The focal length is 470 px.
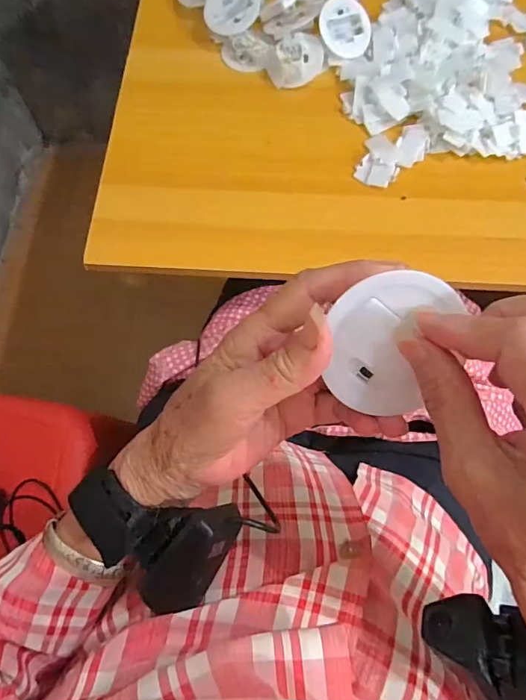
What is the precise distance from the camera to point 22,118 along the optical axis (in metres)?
1.089

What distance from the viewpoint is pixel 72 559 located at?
0.255 m

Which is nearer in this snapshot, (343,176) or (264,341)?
(264,341)

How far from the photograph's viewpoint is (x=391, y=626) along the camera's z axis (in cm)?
26.2

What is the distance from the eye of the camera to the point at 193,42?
0.605m

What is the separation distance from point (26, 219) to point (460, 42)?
949 mm

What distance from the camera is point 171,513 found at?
0.851ft

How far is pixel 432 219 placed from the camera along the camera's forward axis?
523 mm

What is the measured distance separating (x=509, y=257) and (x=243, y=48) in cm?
39.6

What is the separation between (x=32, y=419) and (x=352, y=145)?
0.562 m

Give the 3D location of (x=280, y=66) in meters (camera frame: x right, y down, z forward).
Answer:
(0.020, -0.330, 0.560)

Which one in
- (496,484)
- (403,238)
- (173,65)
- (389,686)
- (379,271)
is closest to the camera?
(496,484)

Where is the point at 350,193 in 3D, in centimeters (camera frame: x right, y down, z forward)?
(9.5, -17.1, 52.7)

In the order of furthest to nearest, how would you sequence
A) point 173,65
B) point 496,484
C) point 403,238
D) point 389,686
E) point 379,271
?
point 173,65, point 403,238, point 389,686, point 379,271, point 496,484

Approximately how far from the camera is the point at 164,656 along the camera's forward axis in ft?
0.777

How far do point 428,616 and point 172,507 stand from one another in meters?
0.140

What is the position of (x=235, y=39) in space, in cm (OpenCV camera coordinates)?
(-3.4, -37.5, 58.2)

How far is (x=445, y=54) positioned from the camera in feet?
1.844

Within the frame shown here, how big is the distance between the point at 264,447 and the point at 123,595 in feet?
0.444

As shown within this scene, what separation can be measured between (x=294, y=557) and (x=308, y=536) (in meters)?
0.017

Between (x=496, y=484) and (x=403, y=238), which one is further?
(x=403, y=238)

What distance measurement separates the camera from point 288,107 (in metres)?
0.568
